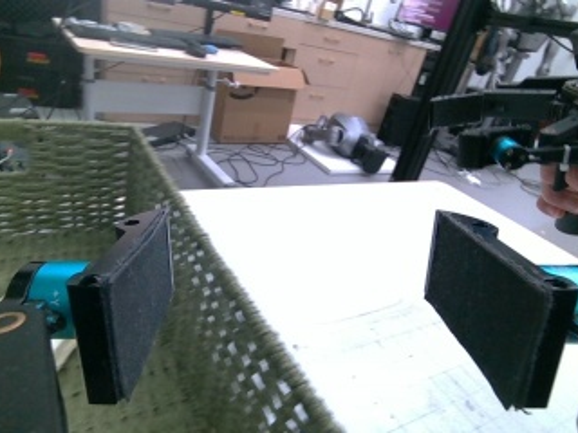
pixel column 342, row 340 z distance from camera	35.5 cm.
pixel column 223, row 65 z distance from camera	156.6 cm.
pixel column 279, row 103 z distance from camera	261.8 cm.
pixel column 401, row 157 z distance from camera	160.4 cm.
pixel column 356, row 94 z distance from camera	331.5 cm.
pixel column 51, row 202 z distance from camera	35.4 cm.
